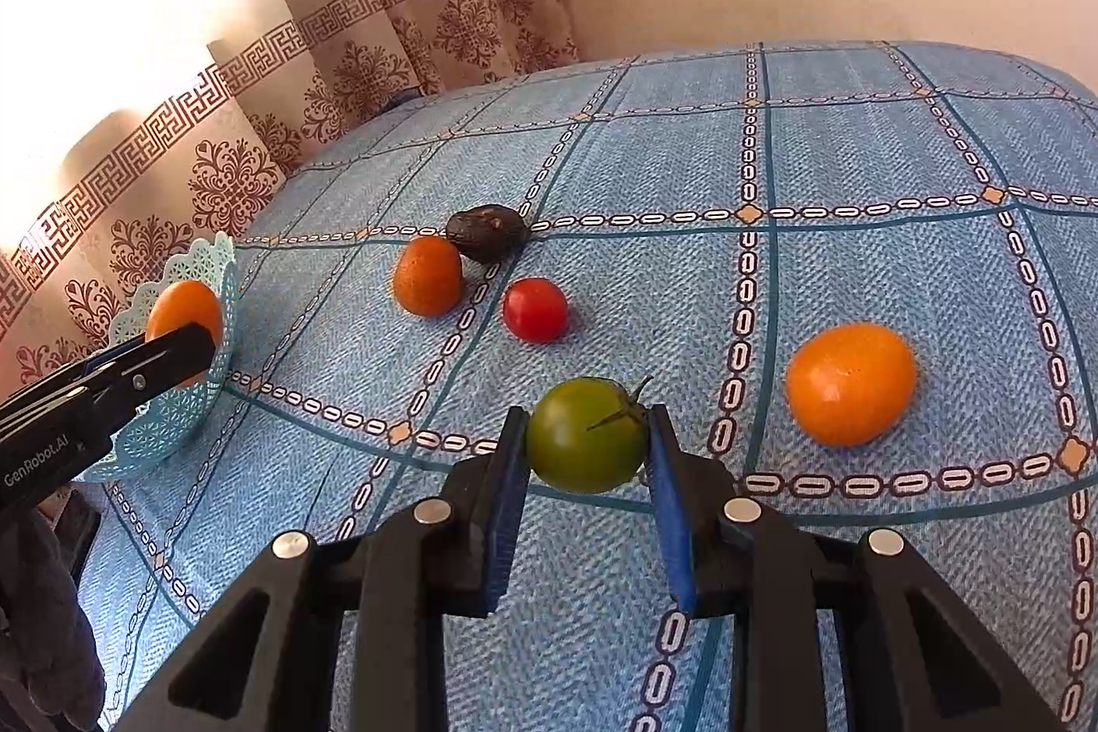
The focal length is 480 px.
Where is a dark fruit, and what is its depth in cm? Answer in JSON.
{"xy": [485, 235], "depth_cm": 22.9}
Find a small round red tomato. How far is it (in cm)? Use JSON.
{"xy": [537, 309], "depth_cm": 18.6}
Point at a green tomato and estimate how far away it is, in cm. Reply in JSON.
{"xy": [589, 429], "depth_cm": 10.3}
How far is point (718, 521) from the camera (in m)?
0.073
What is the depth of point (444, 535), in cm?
7.2
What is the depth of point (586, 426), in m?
0.103
